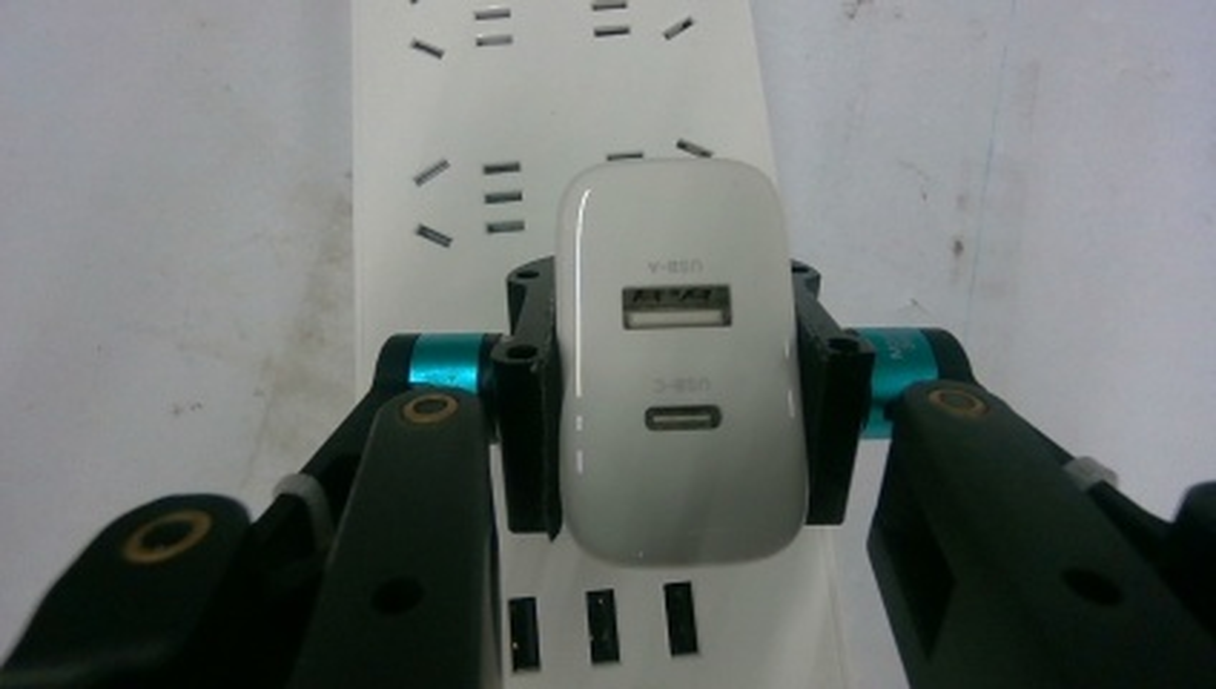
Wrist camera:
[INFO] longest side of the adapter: 2 inches
